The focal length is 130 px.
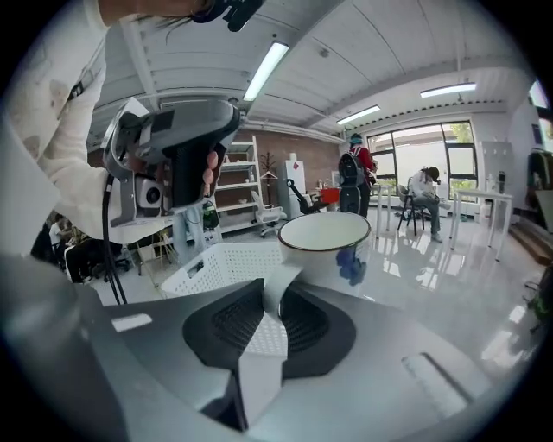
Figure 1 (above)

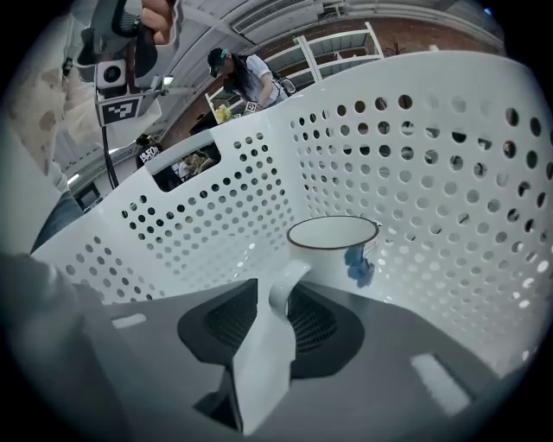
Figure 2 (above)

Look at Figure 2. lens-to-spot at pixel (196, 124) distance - 8.4 ft.
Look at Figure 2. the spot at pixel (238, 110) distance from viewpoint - 7.3 ft.
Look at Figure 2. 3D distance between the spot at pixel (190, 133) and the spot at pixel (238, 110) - 5.3 ft.
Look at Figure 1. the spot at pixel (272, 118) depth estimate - 10.5 ft.
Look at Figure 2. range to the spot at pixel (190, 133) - 9.1 ft.
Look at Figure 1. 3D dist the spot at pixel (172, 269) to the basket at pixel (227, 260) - 5.4 ft.
